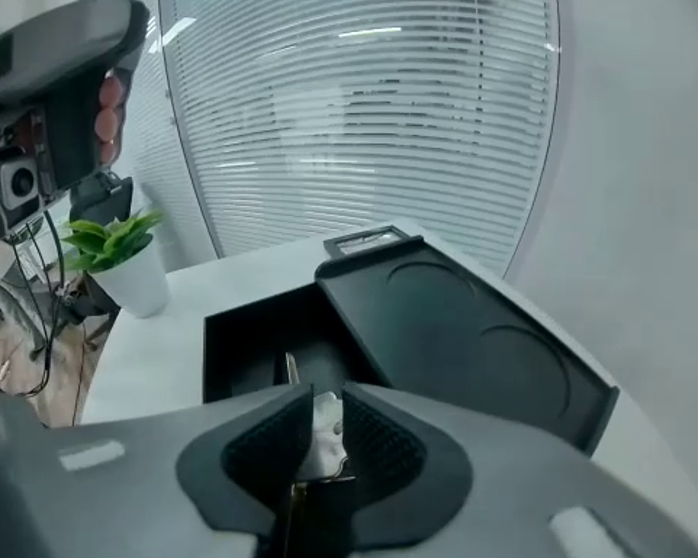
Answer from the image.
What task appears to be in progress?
Handling a small object at a black container
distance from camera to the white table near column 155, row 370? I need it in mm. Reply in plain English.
Estimated at 230 mm.
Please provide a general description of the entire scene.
A gripper with dark, textured fingertips is seen from its own camera above a white table that holds a black box-like container and a dark panel with curved markings. A green plant in a white pot stands on the left side of the table, and a hand grips another device at the upper left. Window blinds and a pale wall form the background.
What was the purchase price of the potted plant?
The photo cannot show its price.
